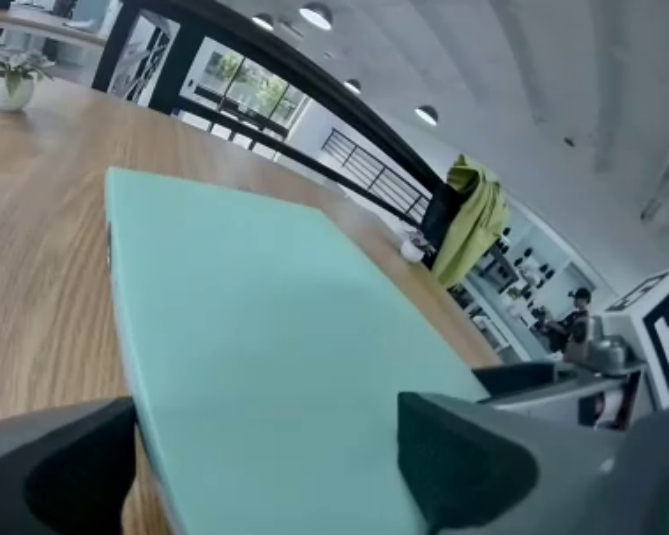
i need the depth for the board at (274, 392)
0.3 feet

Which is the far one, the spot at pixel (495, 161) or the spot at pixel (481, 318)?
The spot at pixel (495, 161)

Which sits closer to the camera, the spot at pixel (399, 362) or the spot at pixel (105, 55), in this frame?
The spot at pixel (399, 362)

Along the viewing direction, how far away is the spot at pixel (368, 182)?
24.5 feet

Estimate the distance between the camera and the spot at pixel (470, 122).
18.6 feet

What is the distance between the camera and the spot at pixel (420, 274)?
2.3 feet

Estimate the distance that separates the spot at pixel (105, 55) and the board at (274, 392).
2.3 feet

